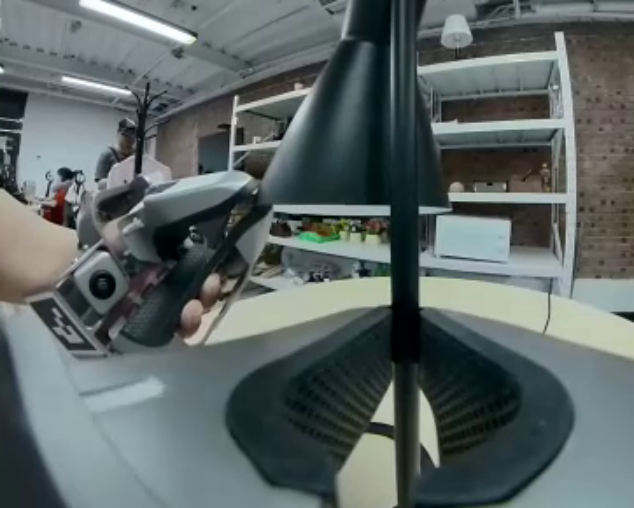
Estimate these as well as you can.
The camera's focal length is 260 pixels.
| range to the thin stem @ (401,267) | 10.6 cm. |
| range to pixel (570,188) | 91.0 cm. |
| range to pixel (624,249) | 114.5 cm. |
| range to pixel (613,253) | 120.9 cm. |
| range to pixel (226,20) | 233.2 cm. |
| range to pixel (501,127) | 108.4 cm. |
